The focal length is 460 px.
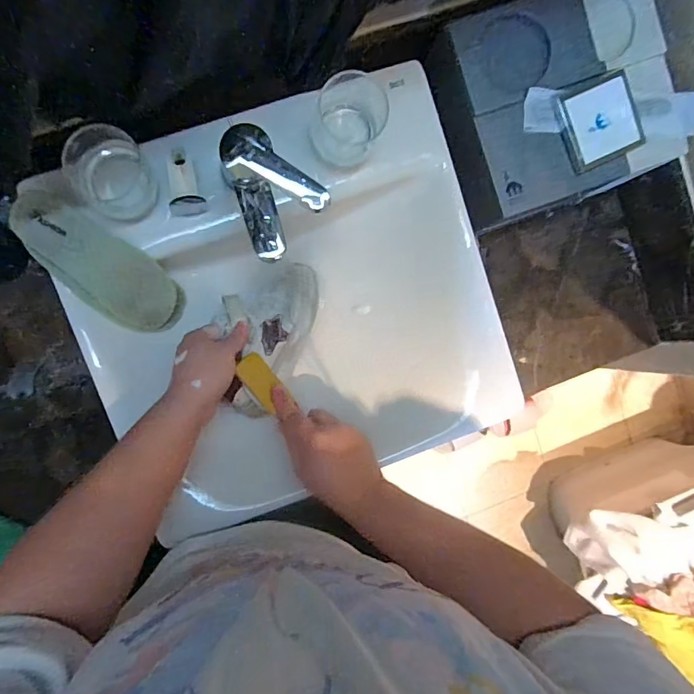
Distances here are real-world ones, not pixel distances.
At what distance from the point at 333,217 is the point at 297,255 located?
0.065m

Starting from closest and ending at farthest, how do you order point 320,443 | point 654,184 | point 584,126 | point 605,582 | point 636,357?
point 320,443 → point 584,126 → point 654,184 → point 636,357 → point 605,582

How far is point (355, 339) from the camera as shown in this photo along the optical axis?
609 millimetres

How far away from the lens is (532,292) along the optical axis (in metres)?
0.710

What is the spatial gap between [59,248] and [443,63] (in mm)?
465

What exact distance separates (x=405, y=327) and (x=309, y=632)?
0.409 metres

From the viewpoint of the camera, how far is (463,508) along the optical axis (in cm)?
147.8

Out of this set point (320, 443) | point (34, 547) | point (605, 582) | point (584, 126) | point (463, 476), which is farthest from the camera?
point (463, 476)

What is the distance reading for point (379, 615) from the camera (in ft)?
0.857

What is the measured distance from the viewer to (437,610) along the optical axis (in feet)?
0.924

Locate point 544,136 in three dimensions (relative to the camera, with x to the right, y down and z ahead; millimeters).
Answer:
(231, -248, 561)

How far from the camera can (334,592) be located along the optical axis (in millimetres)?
274

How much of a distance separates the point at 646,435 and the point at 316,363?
60.58 inches

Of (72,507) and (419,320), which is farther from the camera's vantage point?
(419,320)

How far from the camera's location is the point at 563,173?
573 mm

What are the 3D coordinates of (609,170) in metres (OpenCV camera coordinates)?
(0.320, -0.216, 0.585)

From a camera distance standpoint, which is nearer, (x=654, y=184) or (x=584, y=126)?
(x=584, y=126)

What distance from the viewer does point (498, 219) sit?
0.566 metres

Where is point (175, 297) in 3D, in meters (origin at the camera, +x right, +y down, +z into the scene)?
(-0.204, -0.059, 0.532)

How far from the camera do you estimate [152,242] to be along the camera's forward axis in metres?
0.495

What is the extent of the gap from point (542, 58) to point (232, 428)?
1.851ft

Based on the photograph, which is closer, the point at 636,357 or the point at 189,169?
the point at 189,169

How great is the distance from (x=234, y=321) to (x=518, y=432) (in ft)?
3.833
